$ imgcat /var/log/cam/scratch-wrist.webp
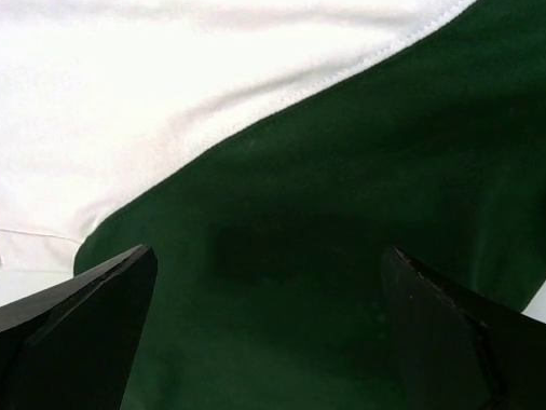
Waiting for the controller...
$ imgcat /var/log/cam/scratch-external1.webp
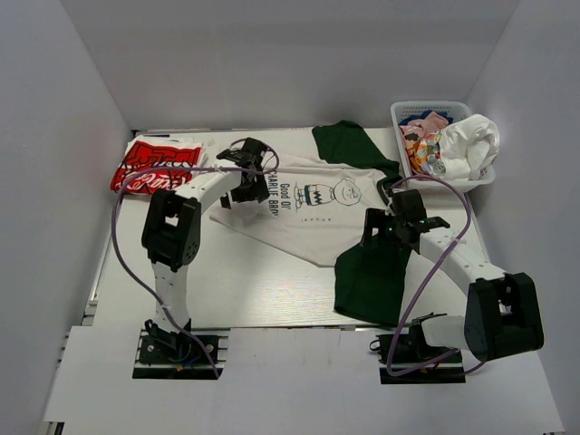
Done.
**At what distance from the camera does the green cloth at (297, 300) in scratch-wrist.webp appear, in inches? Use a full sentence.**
Judging by eye, the green cloth at (297, 300) in scratch-wrist.webp is 7.8 in from the camera.

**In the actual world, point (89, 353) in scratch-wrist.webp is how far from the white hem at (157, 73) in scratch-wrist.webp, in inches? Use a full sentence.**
Taking depth into account, point (89, 353) in scratch-wrist.webp and the white hem at (157, 73) in scratch-wrist.webp are 4.7 in apart.

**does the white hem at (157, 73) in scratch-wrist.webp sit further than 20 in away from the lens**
no

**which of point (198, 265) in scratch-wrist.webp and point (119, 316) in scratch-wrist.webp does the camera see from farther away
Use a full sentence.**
Comparing how far point (198, 265) in scratch-wrist.webp and point (119, 316) in scratch-wrist.webp are from the camera, the farther is point (198, 265) in scratch-wrist.webp.

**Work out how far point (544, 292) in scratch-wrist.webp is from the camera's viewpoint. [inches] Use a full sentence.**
The photo places point (544, 292) in scratch-wrist.webp at a depth of 6.7 in.

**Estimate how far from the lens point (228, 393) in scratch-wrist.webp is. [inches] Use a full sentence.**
The estimated depth of point (228, 393) in scratch-wrist.webp from the camera is 9.0 in.

